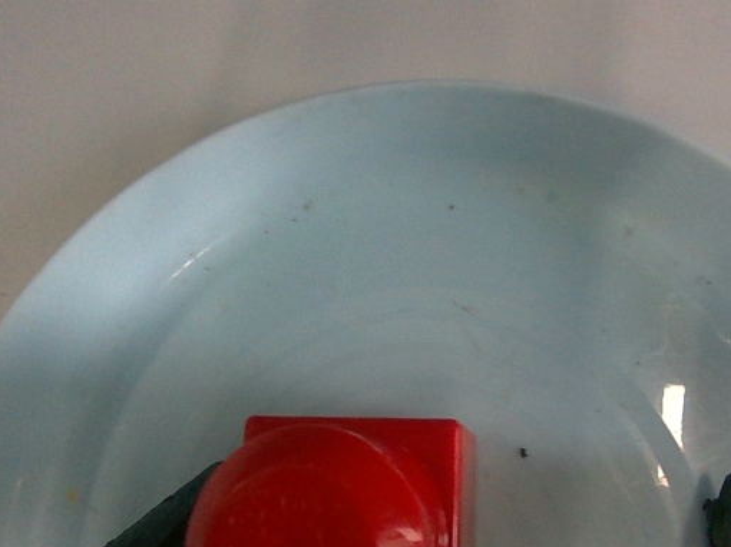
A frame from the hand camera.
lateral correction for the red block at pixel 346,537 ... left
